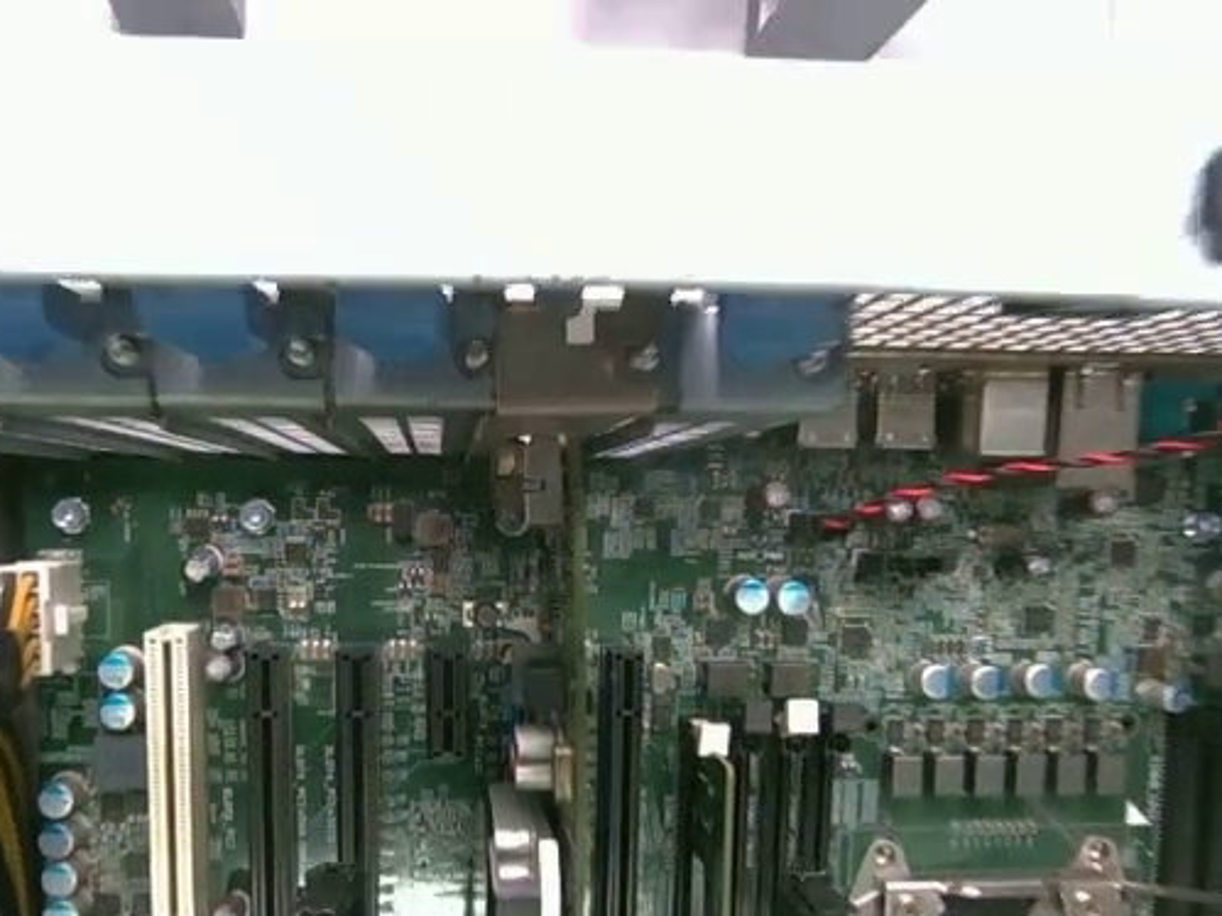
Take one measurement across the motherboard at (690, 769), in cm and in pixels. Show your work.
Physical span ≈ 27.4 cm
Endpoints: (40, 810), (1164, 740)
Span in the image = √((1164 − 40)² + (810 − 740)²) = 1126 px
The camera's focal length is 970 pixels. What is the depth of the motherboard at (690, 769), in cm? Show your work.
Distance = focal length × physical span / span in the image = 970 × 27.4 / 1126 = 23.6 cm
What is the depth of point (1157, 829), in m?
0.244
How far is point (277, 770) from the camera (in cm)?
22.5
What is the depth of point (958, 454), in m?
0.220
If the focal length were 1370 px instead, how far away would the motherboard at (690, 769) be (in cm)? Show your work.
Distance = focal length × physical span / span in the image = 1370 × 27.4 / 1126 = 33.3 cm
